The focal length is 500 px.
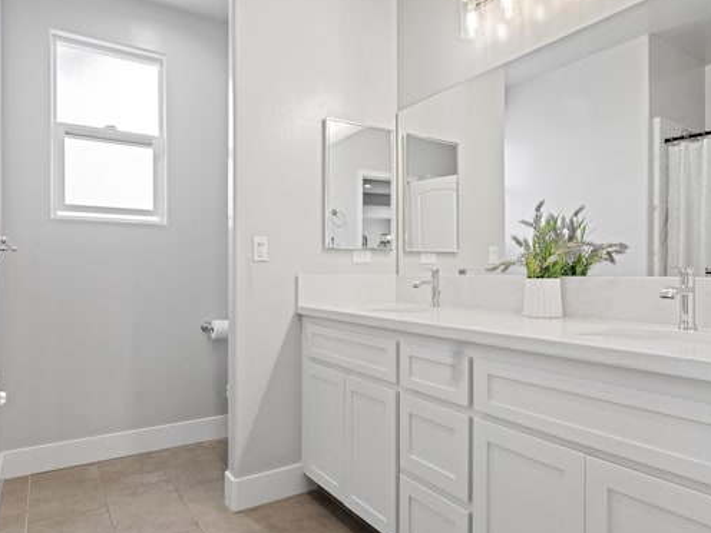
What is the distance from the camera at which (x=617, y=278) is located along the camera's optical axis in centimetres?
169

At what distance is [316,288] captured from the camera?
2.49 metres

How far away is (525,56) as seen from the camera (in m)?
2.06

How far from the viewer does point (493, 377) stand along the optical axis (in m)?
1.35

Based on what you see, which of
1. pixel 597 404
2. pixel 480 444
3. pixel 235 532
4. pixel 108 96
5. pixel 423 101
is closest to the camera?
pixel 597 404

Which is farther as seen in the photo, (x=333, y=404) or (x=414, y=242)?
(x=414, y=242)

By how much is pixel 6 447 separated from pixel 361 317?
2081 mm

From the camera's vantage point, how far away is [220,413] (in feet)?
10.8

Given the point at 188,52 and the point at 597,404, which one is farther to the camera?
the point at 188,52

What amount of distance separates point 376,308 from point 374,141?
919mm

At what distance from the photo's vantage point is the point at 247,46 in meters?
2.33

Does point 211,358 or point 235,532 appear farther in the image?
point 211,358

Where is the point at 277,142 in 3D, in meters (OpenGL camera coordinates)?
(-0.36, 0.58, -2.41)

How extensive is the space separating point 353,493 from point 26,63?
8.81 feet

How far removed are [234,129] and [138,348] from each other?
1.50 metres

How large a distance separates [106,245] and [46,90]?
0.85 metres

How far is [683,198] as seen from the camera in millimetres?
1529

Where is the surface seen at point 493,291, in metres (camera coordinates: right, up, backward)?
(0.62, -0.11, -2.20)

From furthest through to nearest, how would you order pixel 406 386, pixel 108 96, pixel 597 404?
pixel 108 96 → pixel 406 386 → pixel 597 404

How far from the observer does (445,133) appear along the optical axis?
2492 mm

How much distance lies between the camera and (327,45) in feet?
8.37

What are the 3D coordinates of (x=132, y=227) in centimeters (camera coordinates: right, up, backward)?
(-128, 23, -303)

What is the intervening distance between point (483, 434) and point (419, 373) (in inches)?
13.1
